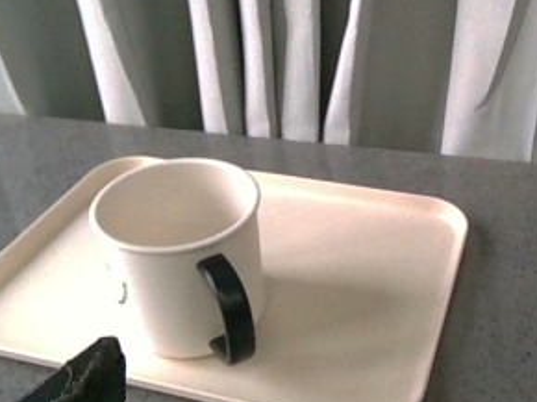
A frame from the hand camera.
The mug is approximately 8.3 cm in width.
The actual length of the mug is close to 12.0 cm.
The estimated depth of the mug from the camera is 46.5 cm.
